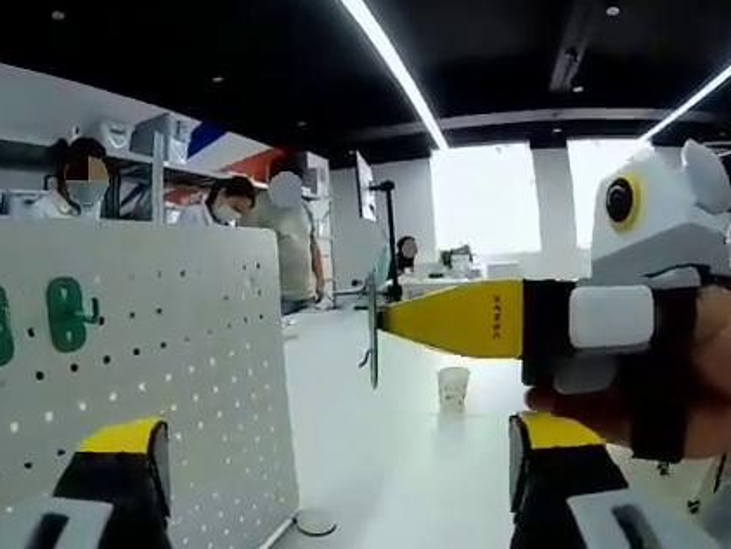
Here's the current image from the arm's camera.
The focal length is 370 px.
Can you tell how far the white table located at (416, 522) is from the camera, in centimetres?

The white table located at (416, 522) sits about 39 centimetres away.

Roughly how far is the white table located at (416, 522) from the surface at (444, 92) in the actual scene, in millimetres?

Approximately 4410 millimetres.

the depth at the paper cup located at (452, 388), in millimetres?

The paper cup located at (452, 388) sits about 715 millimetres away.

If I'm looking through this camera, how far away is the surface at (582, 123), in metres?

The camera is 4.59 metres from the surface at (582, 123).

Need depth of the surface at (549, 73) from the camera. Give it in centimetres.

Somewhere near 329 centimetres.

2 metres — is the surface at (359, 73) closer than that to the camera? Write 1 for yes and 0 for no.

0

